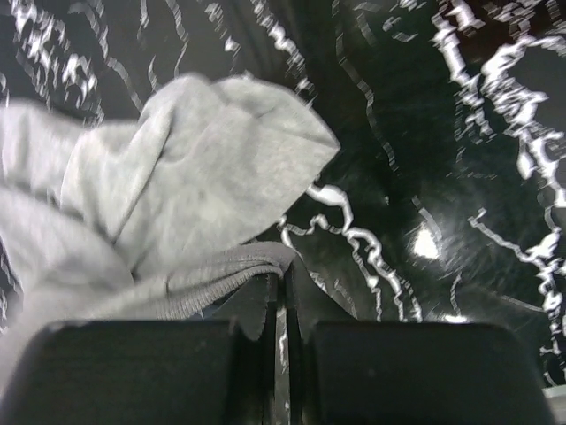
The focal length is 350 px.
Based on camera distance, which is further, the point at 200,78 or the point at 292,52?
the point at 200,78

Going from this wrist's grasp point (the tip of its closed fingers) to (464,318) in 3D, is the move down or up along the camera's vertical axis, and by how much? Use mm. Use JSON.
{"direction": "down", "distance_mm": 51}

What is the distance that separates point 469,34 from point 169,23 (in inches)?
9.29

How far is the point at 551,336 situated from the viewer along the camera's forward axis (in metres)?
0.22

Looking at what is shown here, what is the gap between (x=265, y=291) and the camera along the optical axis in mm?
101

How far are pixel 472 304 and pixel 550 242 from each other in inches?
2.44

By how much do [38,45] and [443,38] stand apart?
37.5 cm

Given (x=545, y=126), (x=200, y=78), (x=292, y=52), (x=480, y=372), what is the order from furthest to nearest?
(x=200, y=78) → (x=292, y=52) → (x=545, y=126) → (x=480, y=372)

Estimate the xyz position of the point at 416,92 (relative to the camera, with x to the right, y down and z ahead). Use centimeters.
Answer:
(9.0, -8.5, 23.7)

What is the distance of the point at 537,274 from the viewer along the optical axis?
0.725 ft

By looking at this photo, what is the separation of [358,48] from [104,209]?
0.24 m

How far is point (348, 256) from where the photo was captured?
259 millimetres

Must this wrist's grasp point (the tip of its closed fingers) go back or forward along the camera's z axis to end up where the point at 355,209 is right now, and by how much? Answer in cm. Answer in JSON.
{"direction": "forward", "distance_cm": 10.6}

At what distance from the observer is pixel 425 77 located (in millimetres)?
235

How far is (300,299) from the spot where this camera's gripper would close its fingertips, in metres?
0.06

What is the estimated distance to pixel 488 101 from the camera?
22.4 centimetres

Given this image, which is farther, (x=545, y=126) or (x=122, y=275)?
(x=122, y=275)

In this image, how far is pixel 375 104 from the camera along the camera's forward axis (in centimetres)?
24.6

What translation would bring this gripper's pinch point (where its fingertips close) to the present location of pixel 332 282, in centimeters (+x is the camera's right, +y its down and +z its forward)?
(3.7, 3.1, 11.4)

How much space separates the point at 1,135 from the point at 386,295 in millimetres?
392

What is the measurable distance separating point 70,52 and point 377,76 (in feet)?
0.96

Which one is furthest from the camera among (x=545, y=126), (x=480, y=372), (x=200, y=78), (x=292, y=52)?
(x=200, y=78)

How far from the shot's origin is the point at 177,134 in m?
0.27

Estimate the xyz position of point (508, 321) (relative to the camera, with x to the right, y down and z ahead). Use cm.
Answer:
(14.8, 7.0, 22.8)

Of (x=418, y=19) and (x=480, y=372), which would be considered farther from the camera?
(x=418, y=19)

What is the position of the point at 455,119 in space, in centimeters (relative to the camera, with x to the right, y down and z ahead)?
(11.3, -6.4, 23.0)

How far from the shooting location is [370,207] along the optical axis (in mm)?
252
